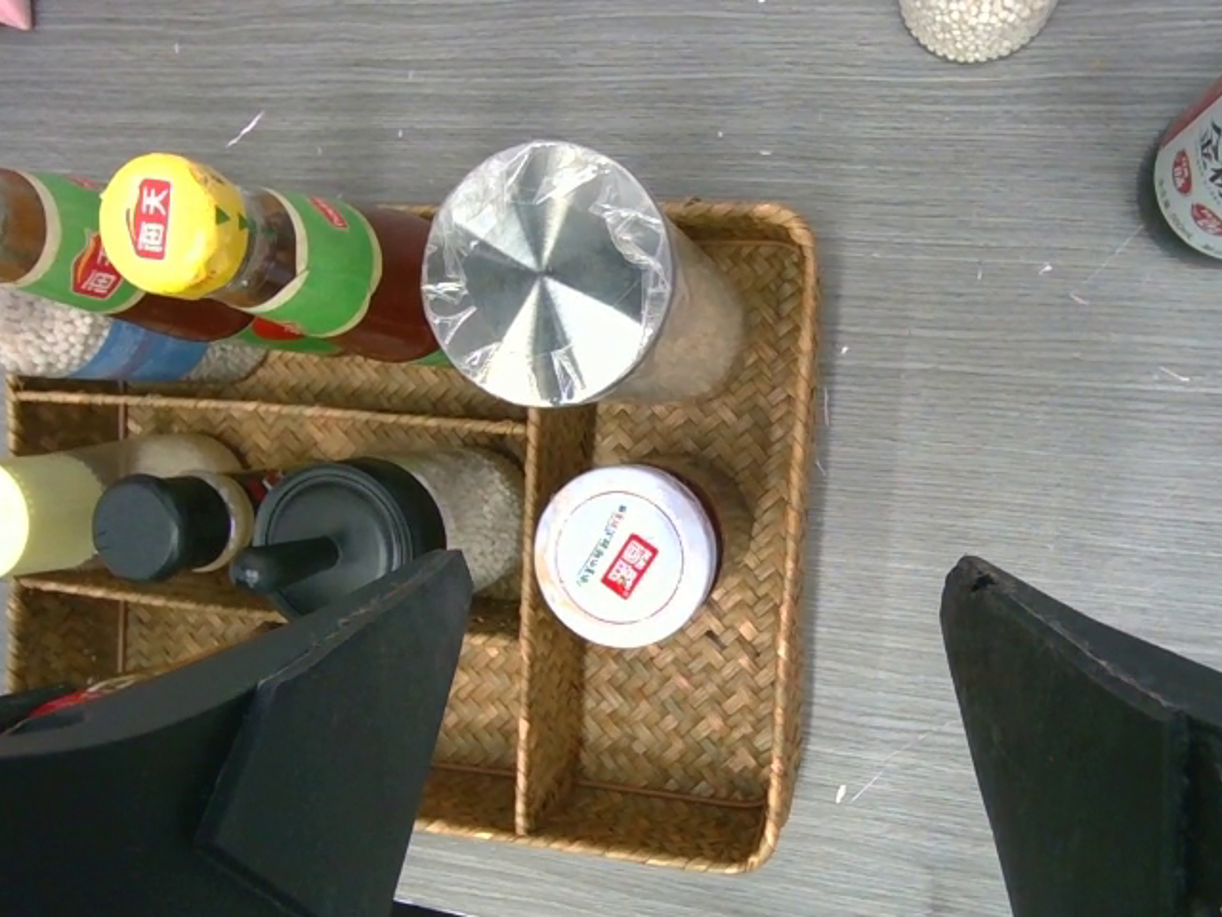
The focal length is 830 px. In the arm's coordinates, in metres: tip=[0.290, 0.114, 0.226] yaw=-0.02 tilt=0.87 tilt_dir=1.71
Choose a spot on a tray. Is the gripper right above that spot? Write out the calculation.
Tray: pixel (619, 753)
Going straight down, the gripper lands at: (786, 511)
Offset right in the picture ~ -0.085 m
Offset up in the picture ~ -0.118 m
Picture right, in the arm's axes = (cos(yaw), sin(yaw)) = (cos(-0.02), sin(-0.02)) = (1.000, -0.020)
Picture up, in the arm's axes = (-sin(yaw), cos(yaw)) = (0.020, 1.000)
Move = offset right * picture right + offset up * picture up = -0.085 * (1.000, -0.020) + (-0.118) * (0.020, 1.000) = (-0.087, -0.116) m
Target = tip + move = (0.290, 0.114) + (-0.087, -0.116) = (0.203, -0.002) m
Length of the move = sqrt((-0.087)**2 + (-0.116)**2) = 0.145 m
Lined up (within 0.02 m)? 0.145 >= 0.02, so no
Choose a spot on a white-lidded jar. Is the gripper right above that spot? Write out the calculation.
White-lidded jar: pixel (642, 526)
Going straight down, the gripper lands at: (786, 511)
Offset right in the picture ~ -0.044 m
Offset up in the picture ~ -0.003 m
Picture right, in the arm's axes = (cos(yaw), sin(yaw)) = (cos(-0.02), sin(-0.02)) = (1.000, -0.020)
Picture up, in the arm's axes = (-sin(yaw), cos(yaw)) = (0.020, 1.000)
Move = offset right * picture right + offset up * picture up = -0.044 * (1.000, -0.020) + (-0.003) * (0.020, 1.000) = (-0.044, -0.002) m
Target = tip + move = (0.290, 0.114) + (-0.044, -0.002) = (0.246, 0.112) m
Length of the move = sqrt((-0.044)**2 + (-0.002)**2) = 0.044 m
Lined up (within 0.02 m)? 0.044 >= 0.02, so no
